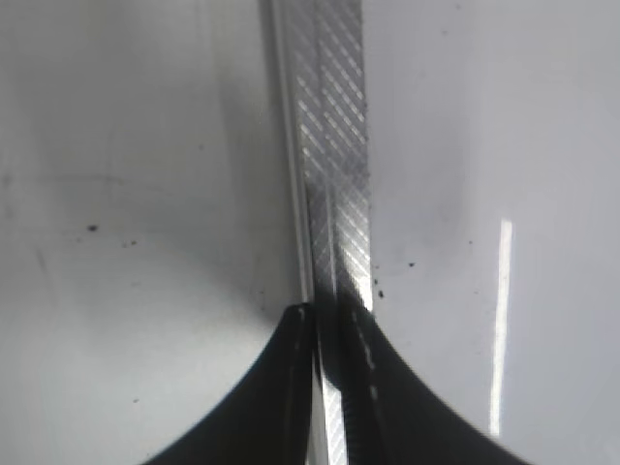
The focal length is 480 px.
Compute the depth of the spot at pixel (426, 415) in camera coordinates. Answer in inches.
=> Around 2.9 in.
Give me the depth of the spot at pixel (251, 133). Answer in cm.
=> It's 10.2 cm away.
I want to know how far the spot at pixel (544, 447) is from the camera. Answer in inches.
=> Roughly 6.3 in from the viewpoint.
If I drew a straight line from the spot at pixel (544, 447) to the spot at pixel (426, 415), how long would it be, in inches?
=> Approximately 4.5 in.
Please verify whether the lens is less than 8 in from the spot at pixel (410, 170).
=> Yes.
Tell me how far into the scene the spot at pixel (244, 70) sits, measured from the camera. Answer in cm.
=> About 9.8 cm from the camera.
